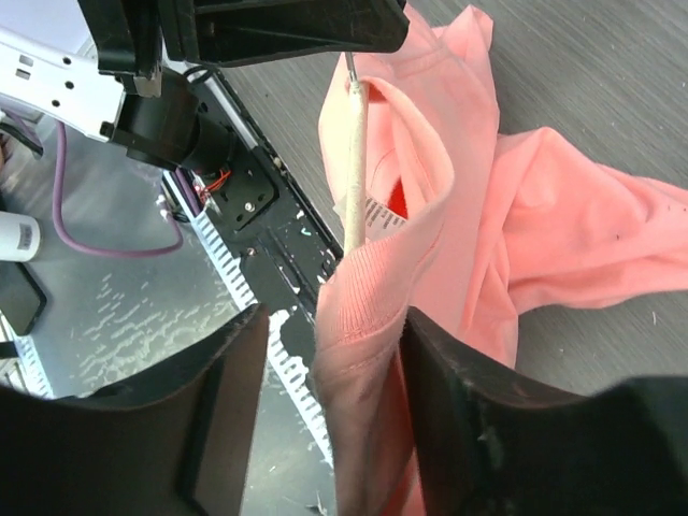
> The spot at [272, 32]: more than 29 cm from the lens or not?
No.
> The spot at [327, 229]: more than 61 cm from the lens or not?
No.
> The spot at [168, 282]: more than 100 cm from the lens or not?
No.
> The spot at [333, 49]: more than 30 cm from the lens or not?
No.
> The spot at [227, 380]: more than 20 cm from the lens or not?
No.
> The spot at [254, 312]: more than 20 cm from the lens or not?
No.
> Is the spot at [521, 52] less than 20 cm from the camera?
No.
